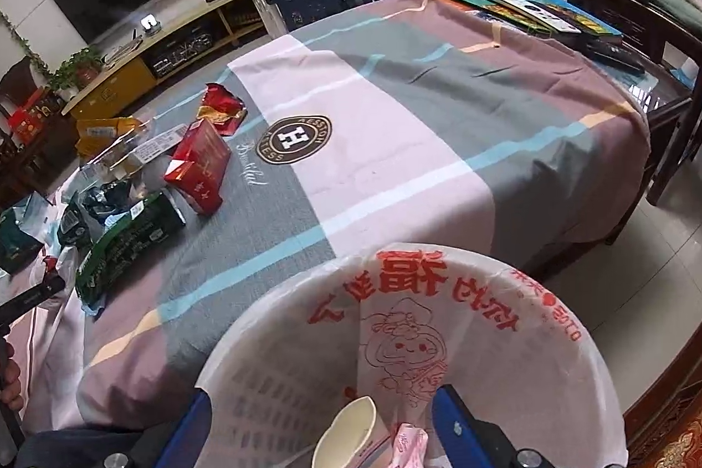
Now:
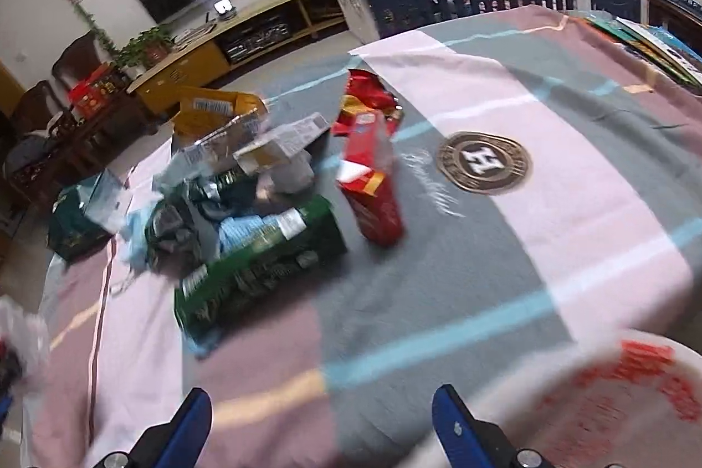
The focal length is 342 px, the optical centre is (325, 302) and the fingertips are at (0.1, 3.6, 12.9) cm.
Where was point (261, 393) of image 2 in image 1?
[124, 333]
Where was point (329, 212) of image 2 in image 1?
[164, 198]
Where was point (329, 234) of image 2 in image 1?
[168, 213]
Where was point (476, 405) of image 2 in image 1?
[246, 316]
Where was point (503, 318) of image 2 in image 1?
[281, 251]
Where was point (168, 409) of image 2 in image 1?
[74, 359]
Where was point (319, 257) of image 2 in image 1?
[164, 232]
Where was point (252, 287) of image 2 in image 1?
[121, 260]
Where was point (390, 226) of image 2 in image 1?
[204, 200]
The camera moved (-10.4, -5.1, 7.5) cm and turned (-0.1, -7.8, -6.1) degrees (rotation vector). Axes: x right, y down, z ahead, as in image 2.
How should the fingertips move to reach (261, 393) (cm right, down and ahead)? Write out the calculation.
Match in image 1: (124, 333)
Lens distortion: too large to triangulate
Estimated depth ~ 22.2 cm
Right of the camera ~ -4.3 cm
Down from the camera ~ 6.2 cm
Offset = (right, down, depth) - fingertips = (-4.3, 6.2, 22.2) - (0.1, 3.6, 12.9) = (-4.4, 2.6, 9.3) cm
Between the fingers? no
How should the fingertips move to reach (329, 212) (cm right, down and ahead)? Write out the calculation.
Match in image 1: (164, 198)
Lens distortion: too large to triangulate
Estimated depth ~ 22.4 cm
Right of the camera = (x - centre x) * depth / focal length = (329 - 325) * 22.4 / 342 = 0.3 cm
Down from the camera = (y - centre y) * depth / focal length = (212 - 302) * 22.4 / 342 = -5.9 cm
Offset = (right, down, depth) - fingertips = (0.3, -5.9, 22.4) - (0.1, 3.6, 12.9) = (0.2, -9.5, 9.5) cm
Between the fingers? no
